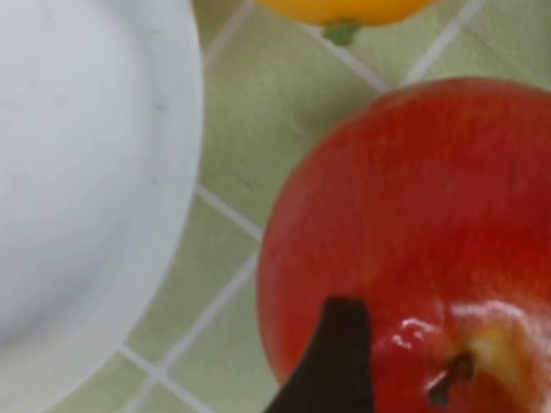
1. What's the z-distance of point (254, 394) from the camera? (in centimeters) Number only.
20.2
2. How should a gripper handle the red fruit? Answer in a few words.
Grip its sides gently, without squeezing hard.
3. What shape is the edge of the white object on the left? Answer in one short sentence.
Its visible edge is a smooth curve.
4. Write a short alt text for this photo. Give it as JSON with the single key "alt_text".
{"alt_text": "Close view of a shiny red fruit beside a white plate on a green tiled surface, with part of an orange-yellow item at the top."}
